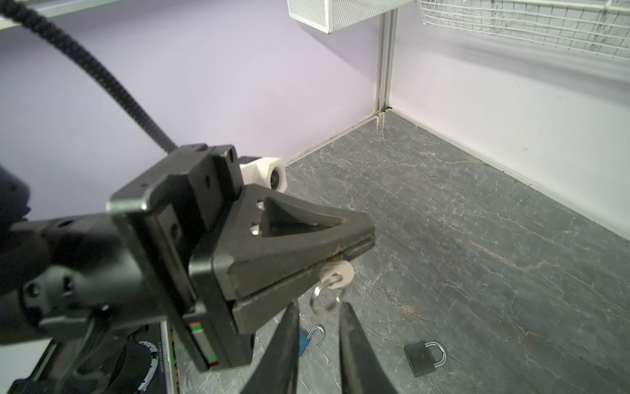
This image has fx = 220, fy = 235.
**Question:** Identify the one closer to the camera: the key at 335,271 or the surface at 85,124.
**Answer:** The key at 335,271.

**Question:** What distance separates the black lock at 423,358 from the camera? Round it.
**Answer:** About 30 centimetres.

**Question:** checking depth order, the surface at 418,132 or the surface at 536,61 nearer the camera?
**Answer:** The surface at 536,61.

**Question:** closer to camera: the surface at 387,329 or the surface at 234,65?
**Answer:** The surface at 387,329.

